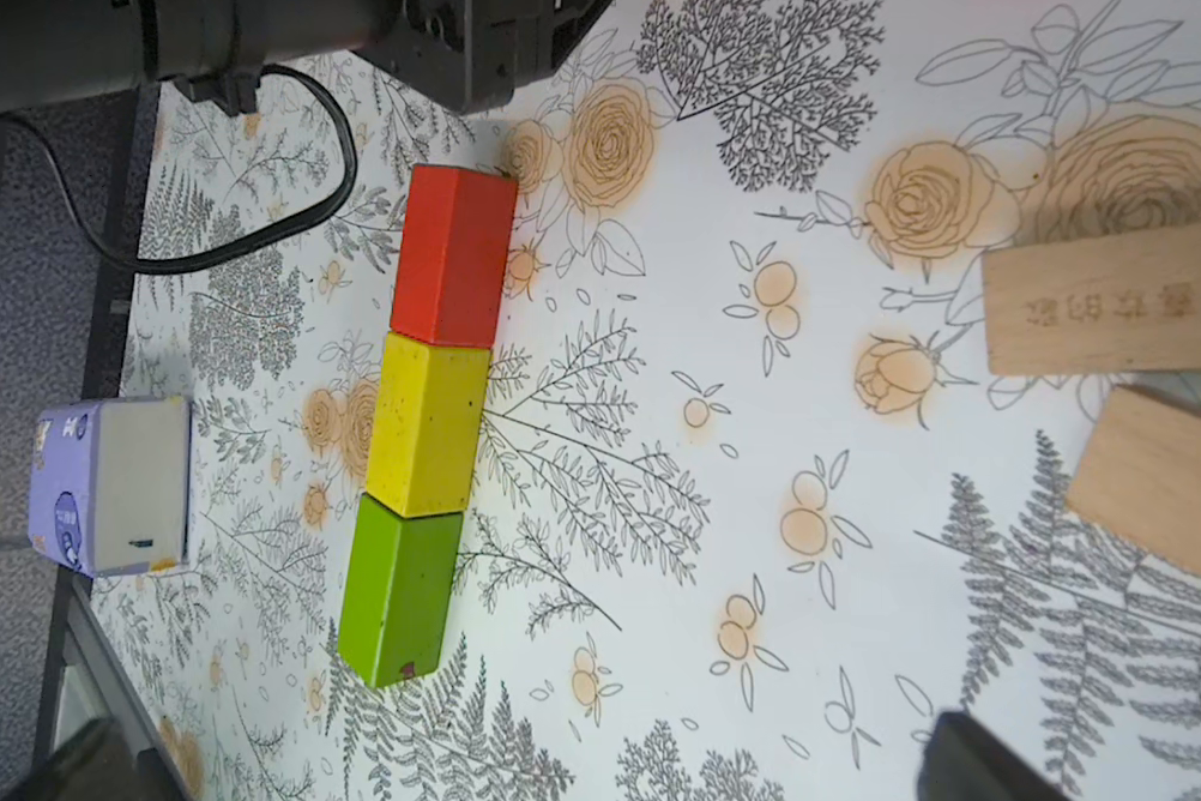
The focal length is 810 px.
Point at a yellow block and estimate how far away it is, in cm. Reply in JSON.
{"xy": [429, 380], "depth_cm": 29.0}
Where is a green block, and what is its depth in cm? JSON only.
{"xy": [405, 550], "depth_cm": 29.7}
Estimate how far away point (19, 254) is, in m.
0.621
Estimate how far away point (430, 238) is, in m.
0.291
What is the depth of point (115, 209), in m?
0.658
